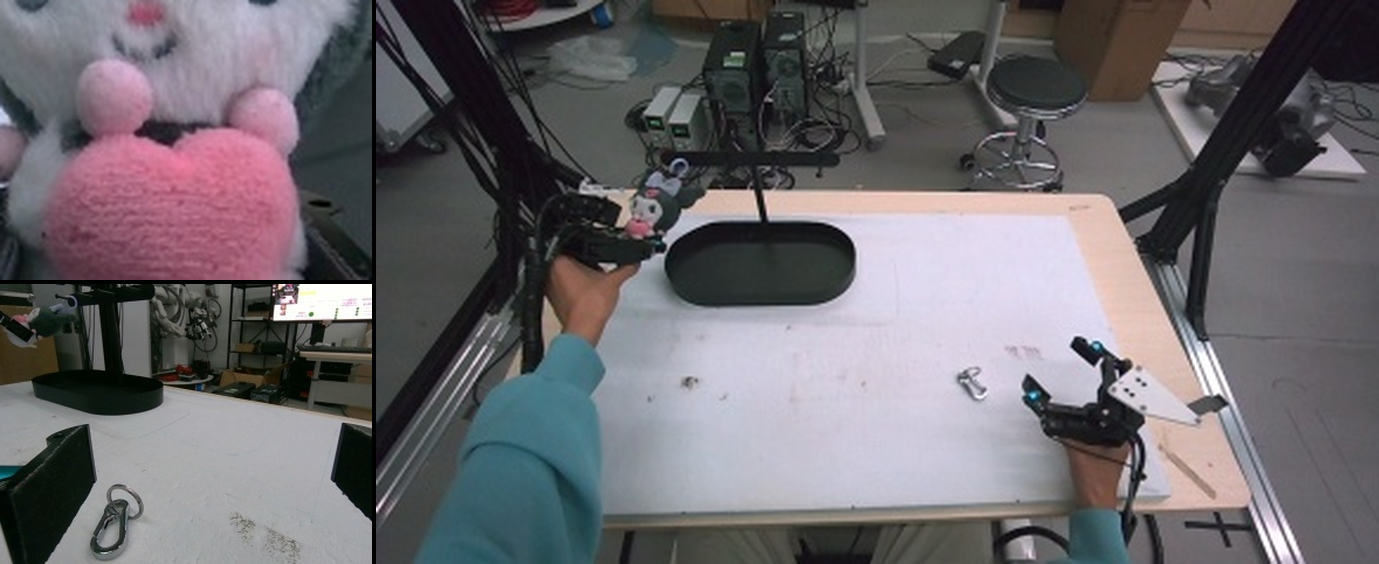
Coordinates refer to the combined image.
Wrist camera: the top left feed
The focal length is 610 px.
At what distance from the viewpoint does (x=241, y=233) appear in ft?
0.257

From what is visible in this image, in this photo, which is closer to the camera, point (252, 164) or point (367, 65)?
point (252, 164)

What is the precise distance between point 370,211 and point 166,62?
0.172 metres

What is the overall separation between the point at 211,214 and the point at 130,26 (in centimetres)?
2.9

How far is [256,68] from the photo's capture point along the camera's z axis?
0.297ft

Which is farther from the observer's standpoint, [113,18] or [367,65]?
[367,65]

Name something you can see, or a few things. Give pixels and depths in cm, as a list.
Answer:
- small plush doll [158, 136]: 8.8 cm

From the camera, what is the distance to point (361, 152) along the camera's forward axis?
25.5 centimetres

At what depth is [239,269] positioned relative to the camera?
78 millimetres

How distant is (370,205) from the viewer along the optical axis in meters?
0.240

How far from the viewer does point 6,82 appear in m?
0.092

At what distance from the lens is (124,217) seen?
0.245 ft

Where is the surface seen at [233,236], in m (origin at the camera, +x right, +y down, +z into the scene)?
(0.006, 0.012, 0.078)

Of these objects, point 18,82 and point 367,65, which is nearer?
point 18,82

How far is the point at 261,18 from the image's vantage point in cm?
8.9

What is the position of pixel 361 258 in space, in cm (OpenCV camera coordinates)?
(2.4, 1.7, 8.7)
